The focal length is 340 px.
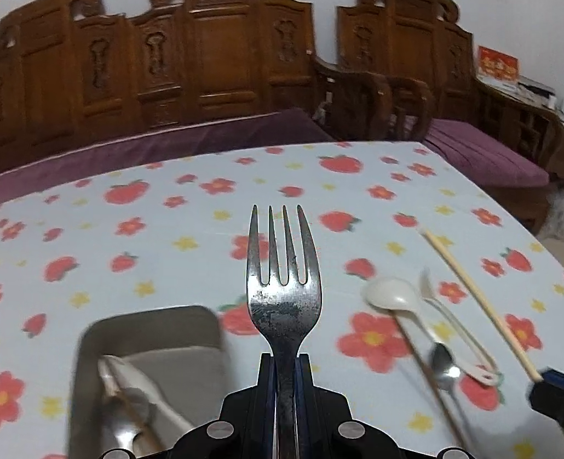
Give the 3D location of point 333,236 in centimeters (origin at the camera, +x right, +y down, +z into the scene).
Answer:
(6.6, 0.8, 42.9)

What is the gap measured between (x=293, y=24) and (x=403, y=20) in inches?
19.22

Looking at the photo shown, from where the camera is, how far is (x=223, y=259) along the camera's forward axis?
15.31 inches

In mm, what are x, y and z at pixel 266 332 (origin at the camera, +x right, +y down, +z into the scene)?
(-5, 36, 116)

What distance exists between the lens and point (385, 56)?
4.103ft

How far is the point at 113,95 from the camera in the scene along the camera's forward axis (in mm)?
1079

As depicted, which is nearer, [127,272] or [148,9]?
[127,272]

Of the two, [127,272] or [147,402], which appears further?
[127,272]

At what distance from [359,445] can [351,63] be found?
55.73 inches

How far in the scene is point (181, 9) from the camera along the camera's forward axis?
1.028 m

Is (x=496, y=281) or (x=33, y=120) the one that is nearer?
(x=496, y=281)

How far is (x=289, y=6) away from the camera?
1.106m

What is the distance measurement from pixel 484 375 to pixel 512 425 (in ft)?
0.189

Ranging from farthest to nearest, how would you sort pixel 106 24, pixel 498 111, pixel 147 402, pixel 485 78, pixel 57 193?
pixel 485 78, pixel 498 111, pixel 106 24, pixel 57 193, pixel 147 402

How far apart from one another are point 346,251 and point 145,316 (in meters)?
0.246

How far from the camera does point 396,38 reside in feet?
4.020

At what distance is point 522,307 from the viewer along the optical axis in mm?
325

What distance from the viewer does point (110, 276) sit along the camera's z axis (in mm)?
366

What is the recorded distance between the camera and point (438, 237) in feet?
1.420

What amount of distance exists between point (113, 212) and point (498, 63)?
5.878 ft

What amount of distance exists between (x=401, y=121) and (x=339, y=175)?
18.90 inches

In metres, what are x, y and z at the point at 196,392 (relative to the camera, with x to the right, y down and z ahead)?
(-0.071, 0.132, 0.248)

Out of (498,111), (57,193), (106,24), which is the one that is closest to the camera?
(57,193)
